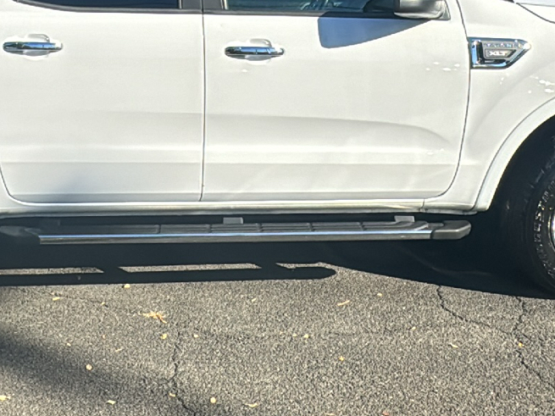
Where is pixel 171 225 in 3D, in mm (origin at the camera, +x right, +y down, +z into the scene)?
(-502, 84, 4514)

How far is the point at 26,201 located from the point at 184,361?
1090 millimetres

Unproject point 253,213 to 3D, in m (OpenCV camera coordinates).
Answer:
(-0.12, 0.03, 4.63)

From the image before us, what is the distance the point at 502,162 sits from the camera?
185 inches

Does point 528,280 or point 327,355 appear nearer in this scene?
point 327,355

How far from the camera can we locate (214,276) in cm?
517

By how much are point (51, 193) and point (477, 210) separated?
81.6 inches

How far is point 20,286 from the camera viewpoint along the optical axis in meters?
5.00

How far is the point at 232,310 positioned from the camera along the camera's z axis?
4688mm

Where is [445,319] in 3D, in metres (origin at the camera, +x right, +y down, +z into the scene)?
(0.78, 0.52, 4.63)

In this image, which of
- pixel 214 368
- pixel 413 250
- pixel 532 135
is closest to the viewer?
pixel 214 368

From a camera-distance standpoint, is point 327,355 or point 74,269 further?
point 74,269

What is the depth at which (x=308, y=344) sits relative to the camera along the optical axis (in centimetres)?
430

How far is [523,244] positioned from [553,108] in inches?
26.3

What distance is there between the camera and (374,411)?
3705 mm

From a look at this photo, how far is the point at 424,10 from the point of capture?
429 centimetres

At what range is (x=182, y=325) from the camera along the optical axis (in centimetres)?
450

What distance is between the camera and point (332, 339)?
4.37m

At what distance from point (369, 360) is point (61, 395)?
4.26 feet

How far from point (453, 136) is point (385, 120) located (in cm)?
34

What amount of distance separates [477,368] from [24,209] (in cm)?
215

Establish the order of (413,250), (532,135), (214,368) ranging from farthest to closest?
(413,250), (532,135), (214,368)

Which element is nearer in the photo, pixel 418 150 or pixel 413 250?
pixel 418 150
